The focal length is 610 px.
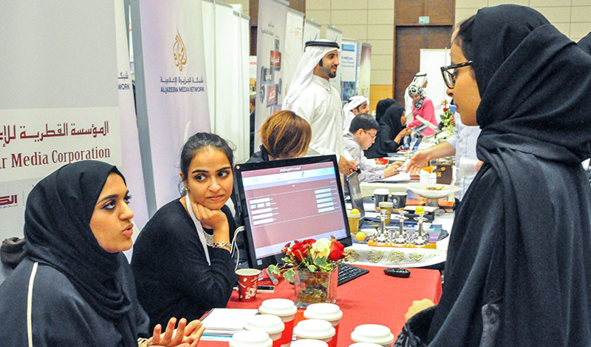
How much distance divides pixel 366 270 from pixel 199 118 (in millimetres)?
1852

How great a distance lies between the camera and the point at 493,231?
1.16m

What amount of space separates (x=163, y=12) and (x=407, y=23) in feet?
35.0

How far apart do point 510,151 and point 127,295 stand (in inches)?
43.7

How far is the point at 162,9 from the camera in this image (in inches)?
132

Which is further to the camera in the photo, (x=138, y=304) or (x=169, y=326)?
(x=138, y=304)

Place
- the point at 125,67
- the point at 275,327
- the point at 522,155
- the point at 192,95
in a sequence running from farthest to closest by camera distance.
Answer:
the point at 192,95, the point at 125,67, the point at 275,327, the point at 522,155

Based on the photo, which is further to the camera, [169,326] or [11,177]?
[11,177]

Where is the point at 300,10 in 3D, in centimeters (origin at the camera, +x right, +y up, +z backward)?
(11, 359, -1341)

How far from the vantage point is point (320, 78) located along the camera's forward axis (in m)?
5.48

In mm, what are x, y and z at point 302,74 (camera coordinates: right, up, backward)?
(63, 890, -5453)

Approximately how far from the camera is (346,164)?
3.88m

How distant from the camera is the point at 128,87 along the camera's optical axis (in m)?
3.14

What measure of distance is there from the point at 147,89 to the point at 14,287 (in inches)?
79.9

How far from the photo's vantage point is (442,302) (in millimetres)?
1261

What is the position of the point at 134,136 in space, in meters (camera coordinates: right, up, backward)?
(-0.83, 0.19, -3.13)

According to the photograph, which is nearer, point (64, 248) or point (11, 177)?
point (64, 248)

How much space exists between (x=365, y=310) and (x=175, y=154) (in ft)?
6.35

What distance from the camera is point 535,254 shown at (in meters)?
1.14

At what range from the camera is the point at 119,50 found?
311 cm

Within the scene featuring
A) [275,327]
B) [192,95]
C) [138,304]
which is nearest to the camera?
[275,327]

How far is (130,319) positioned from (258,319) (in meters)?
0.47

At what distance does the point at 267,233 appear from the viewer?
214cm
